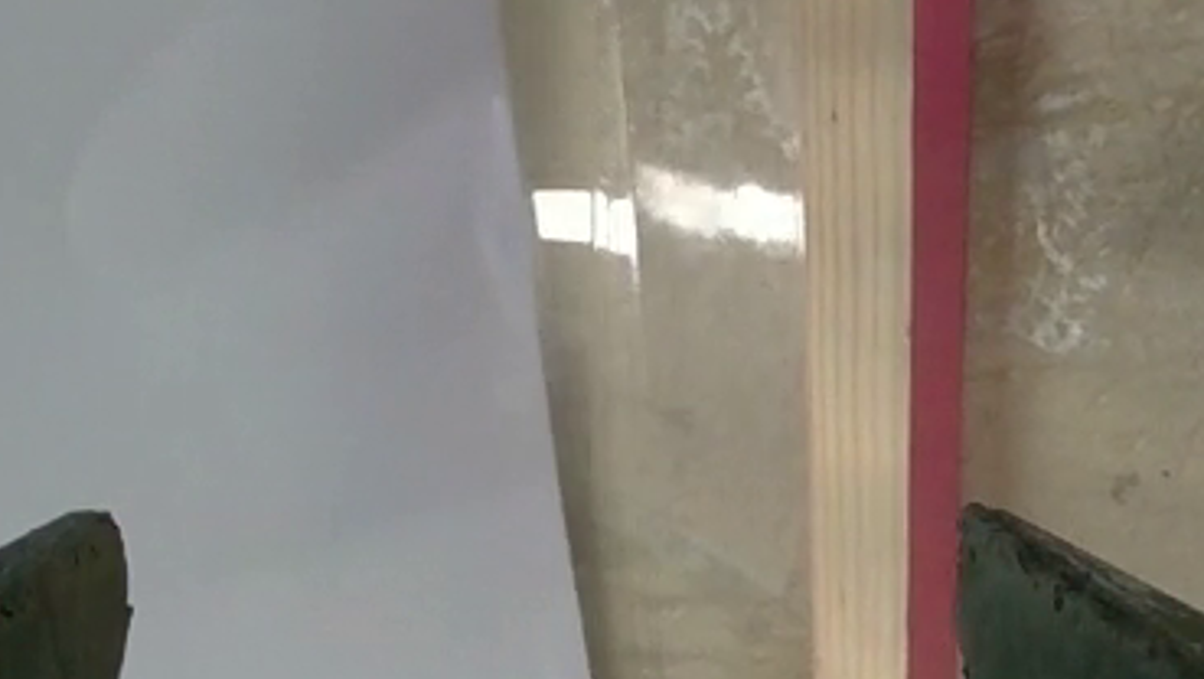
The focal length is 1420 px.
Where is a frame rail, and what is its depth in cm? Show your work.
Position in the image: (856, 148)
Edge pixels: (807, 277), (964, 277)
Size in pixels = 964 - 807 = 157 px
Actual size ≈ 2.2 cm
Distance from the camera = focal length · actual size / size in pixels = 1420 · 2.2 / 157 = 19.9 cm
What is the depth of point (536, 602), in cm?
27.1
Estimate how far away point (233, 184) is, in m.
0.252
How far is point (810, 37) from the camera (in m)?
0.188
